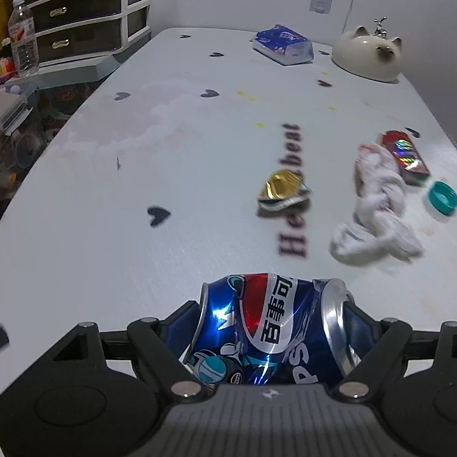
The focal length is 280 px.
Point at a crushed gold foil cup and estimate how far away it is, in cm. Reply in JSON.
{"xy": [284, 190], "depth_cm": 28.2}
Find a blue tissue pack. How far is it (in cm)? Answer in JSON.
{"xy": [280, 43], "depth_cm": 49.2}
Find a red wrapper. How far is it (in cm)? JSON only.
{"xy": [396, 141], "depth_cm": 37.1}
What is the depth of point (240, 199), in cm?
29.4
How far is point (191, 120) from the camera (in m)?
0.36
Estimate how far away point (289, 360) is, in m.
0.12
